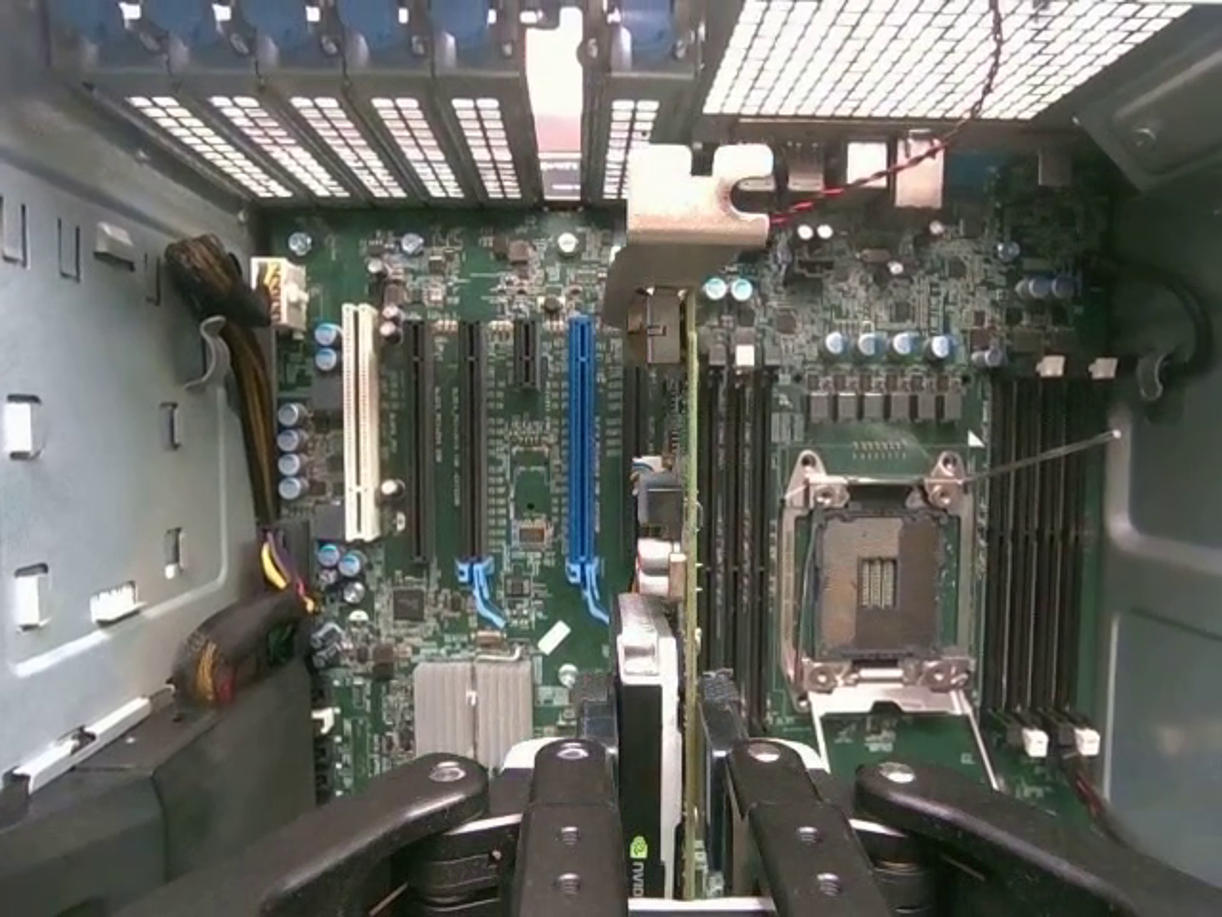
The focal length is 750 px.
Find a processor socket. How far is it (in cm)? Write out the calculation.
Pixel: (867, 574)
Opposite edges: (778, 579), (971, 582)
Span in pixels = √((971 - 778)² + (582 - 579)²) = 193 px
Actual span ≈ 7.8 cm
Depth = focal length × actual span / span in pixels = 750 × 7.8 / 193 = 30.3 cm
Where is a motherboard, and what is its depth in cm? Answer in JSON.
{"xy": [516, 384], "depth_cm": 28.1}
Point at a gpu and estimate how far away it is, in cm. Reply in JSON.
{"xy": [650, 719], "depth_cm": 13.8}
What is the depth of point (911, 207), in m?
0.261
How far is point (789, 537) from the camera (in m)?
0.291
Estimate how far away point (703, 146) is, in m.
0.263
